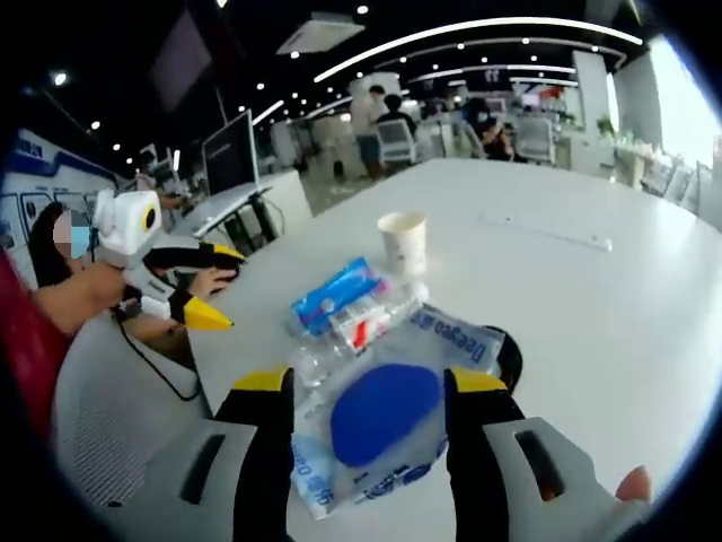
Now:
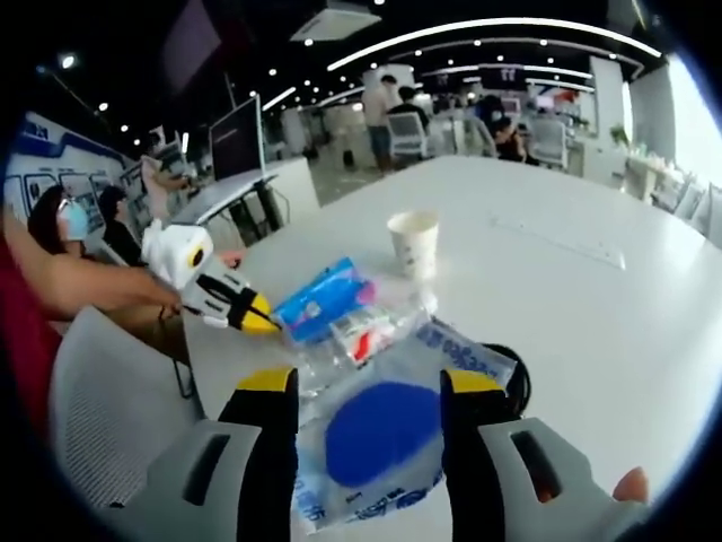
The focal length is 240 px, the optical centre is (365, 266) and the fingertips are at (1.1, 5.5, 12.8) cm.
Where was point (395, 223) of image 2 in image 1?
[385, 222]
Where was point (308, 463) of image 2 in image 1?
[316, 447]
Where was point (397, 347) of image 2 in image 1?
[393, 332]
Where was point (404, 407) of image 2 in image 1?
[403, 386]
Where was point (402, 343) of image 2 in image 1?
[397, 329]
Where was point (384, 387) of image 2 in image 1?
[383, 370]
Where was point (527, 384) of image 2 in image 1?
[519, 360]
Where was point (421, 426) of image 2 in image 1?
[421, 403]
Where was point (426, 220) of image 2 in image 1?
[416, 219]
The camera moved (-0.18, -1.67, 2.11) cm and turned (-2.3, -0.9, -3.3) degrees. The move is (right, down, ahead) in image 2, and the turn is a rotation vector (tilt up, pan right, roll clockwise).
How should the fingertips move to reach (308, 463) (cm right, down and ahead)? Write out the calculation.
Same point in image 1: (316, 447)
Lens distortion: too large to triangulate
Estimated depth ≈ 15.0 cm
Right of the camera ≈ -4.9 cm
Down from the camera ≈ 16.9 cm
Offset = (right, down, depth) - fingertips = (-4.9, 16.9, 15.0) - (1.1, 5.5, 12.8) = (-6.0, 11.4, 2.2) cm
Between the fingers? no
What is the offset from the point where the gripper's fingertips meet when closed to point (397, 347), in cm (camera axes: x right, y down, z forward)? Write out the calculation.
Same point in image 1: (393, 332)
Lens distortion: small
With the camera's turn undone = (393, 332) rotated by (2.3, 0.9, 3.3) degrees = (393, 323)
Disparity in y = 323 - 347 = -24 px
Pixels from centre = 323 - 266 = 57 px
Depth = (focal length · move down - pixels from centre · move ahead) / disparity = (240 · (-1.67) - 57 · 2.11) / (-24) = (-400.8 - 120.27) / (-24) = -521.07 / (-24) = 21.7 cm
Right of the camera ≈ 3.0 cm
Down from the camera ≈ 7.6 cm
Offset = (right, down, depth) - fingertips = (3.0, 7.6, 21.7) - (1.1, 5.5, 12.8) = (1.9, 2.1, 8.9) cm
Between the fingers? no
